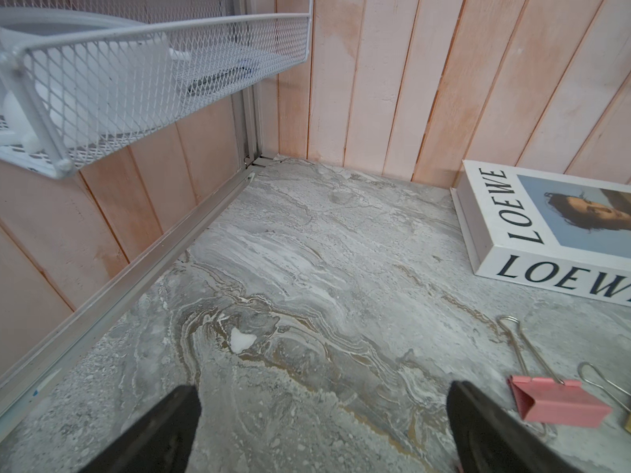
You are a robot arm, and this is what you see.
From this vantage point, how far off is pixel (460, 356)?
About 20.4 cm
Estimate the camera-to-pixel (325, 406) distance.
About 17.5 cm
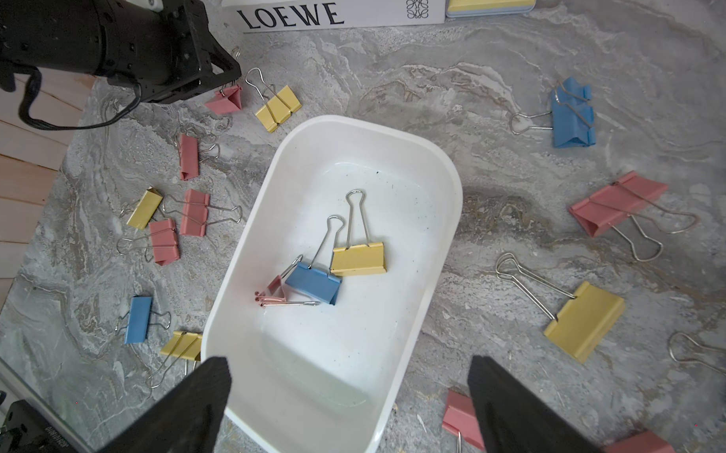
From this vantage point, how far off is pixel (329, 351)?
About 25.8 cm
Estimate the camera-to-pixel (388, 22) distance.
About 29.5 cm
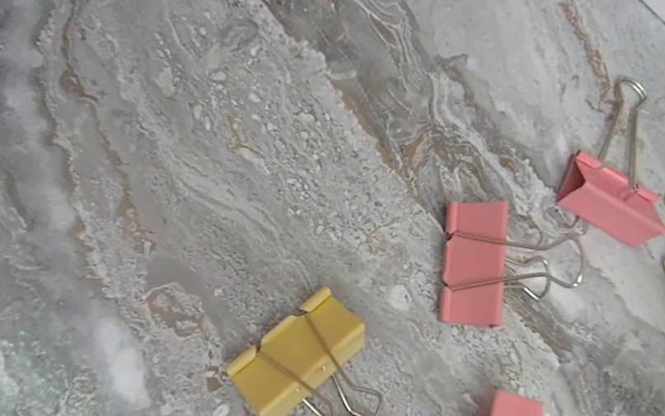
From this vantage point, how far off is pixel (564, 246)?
About 26.3 cm
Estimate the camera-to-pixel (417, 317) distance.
About 23.6 cm
